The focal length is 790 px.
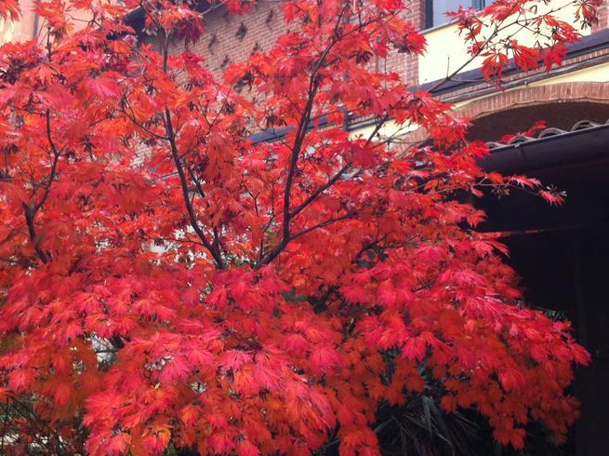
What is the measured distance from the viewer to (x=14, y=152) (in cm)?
462

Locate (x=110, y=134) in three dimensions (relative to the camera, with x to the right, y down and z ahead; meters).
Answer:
(-1.18, -0.57, 4.74)

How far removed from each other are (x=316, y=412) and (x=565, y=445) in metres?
4.33

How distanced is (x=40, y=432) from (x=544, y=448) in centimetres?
432

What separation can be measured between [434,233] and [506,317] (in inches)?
34.2

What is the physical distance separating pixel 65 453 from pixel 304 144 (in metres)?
3.20

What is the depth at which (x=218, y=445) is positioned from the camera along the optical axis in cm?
350

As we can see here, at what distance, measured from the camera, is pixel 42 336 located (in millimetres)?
4164

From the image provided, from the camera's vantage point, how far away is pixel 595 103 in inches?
369

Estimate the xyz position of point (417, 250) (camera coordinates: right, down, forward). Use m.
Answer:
(0.68, 0.13, 4.83)

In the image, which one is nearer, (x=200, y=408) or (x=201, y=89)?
(x=200, y=408)

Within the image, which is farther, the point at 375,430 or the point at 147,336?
the point at 375,430

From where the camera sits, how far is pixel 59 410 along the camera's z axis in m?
4.38

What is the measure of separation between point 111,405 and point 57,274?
129cm

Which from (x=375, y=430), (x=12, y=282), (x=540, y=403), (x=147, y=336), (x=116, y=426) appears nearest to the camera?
(x=116, y=426)

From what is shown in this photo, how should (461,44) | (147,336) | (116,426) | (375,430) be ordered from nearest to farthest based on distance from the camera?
(116,426), (147,336), (375,430), (461,44)

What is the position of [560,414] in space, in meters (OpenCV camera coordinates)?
(1.93, 1.41, 6.20)

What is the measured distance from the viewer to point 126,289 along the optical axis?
4.25 metres

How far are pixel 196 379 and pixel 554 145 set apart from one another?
2.40m

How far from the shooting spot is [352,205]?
5.30m

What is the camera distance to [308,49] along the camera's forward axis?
4.49 m

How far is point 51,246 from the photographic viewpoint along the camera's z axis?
484 cm
